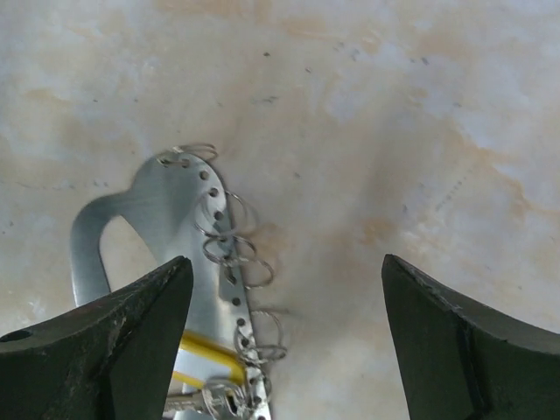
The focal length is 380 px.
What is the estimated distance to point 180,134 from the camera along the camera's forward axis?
0.166 m

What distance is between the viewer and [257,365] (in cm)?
17.9

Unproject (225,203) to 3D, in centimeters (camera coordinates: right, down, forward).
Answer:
(-2.4, -0.3, 16.8)

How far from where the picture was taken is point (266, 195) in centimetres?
16.6

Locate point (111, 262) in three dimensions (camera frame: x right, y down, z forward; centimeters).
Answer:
(-7.8, 2.5, 17.9)

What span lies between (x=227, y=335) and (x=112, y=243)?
6.8 cm

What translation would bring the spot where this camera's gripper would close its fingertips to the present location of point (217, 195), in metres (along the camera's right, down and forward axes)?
(-0.030, -0.028, 0.019)

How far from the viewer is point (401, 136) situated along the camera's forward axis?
155 millimetres

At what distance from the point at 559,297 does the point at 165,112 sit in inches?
7.43

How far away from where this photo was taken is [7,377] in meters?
0.054

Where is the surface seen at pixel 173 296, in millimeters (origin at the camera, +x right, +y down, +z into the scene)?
(-35, 28, 126)

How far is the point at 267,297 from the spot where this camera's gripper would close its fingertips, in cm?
3.2

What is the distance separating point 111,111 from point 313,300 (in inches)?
4.81

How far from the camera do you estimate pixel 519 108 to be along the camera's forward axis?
148mm

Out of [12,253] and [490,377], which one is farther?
[12,253]

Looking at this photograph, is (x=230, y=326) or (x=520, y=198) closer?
(x=520, y=198)

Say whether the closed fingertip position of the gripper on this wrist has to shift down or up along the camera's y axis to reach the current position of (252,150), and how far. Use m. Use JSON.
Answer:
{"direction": "up", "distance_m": 0.047}

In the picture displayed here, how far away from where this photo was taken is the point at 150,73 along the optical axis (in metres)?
0.164

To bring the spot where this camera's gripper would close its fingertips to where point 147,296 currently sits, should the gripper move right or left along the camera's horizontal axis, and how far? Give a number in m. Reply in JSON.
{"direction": "left", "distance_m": 0.039}

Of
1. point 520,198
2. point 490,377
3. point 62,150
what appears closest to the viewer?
point 490,377

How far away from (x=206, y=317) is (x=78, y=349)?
0.109 m

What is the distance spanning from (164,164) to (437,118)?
0.385 ft

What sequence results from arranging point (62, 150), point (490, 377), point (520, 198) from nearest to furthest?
point (490, 377), point (520, 198), point (62, 150)

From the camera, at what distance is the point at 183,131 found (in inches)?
6.52

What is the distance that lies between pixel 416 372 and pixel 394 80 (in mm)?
110

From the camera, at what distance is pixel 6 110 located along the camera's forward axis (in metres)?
0.174

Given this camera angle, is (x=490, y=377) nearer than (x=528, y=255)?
Yes
